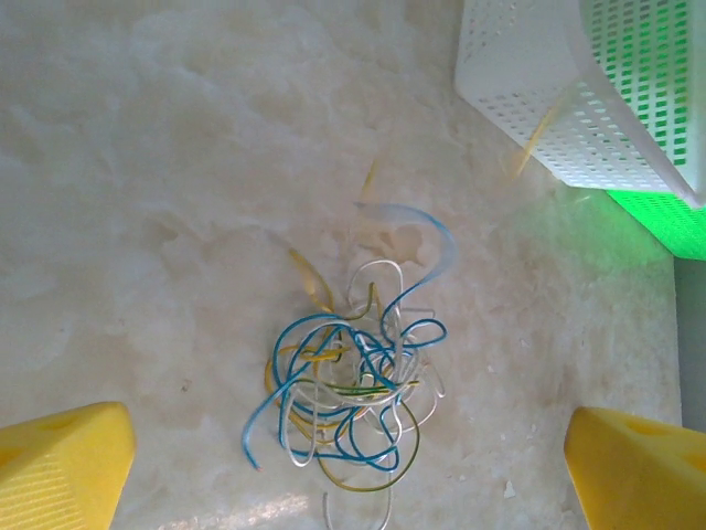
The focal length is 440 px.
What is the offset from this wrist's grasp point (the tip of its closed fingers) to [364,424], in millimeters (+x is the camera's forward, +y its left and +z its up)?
(155, -10, -55)

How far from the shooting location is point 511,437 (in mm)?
341

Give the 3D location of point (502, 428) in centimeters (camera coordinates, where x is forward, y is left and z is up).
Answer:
(33.4, -12.1, -12.4)

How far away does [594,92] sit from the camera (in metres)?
0.236

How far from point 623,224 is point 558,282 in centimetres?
19.6

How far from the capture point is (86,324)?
0.165 m

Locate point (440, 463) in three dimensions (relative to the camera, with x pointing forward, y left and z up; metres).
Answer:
(0.287, -0.063, -0.129)

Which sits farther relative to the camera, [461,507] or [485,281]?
[485,281]

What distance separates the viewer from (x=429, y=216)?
11.71 inches

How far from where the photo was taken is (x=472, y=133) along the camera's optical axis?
0.337 m

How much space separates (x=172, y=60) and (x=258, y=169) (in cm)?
6.1

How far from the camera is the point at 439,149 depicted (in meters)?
0.310

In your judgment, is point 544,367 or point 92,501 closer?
point 92,501

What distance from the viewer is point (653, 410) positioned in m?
0.547

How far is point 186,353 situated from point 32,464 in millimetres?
124

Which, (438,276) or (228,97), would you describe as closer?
(228,97)

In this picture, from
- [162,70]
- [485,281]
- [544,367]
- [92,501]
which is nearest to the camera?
[92,501]

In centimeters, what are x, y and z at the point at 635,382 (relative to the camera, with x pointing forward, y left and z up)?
(51.6, -34.9, -13.7)

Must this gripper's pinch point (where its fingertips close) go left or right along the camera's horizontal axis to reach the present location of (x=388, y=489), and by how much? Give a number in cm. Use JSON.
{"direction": "right", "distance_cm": 2.5}

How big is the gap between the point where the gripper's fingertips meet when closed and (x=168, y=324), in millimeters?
120

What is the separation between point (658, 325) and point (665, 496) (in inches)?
25.16

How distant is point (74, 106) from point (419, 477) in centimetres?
27.0

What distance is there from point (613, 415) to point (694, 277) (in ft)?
2.589

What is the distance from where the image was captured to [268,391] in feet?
0.694

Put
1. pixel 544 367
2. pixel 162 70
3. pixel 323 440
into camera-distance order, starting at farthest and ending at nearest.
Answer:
1. pixel 544 367
2. pixel 323 440
3. pixel 162 70

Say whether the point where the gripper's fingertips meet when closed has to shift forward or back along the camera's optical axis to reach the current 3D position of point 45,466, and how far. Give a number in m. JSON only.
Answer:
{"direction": "back", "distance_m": 0.024}

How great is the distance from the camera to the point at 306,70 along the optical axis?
0.240 metres
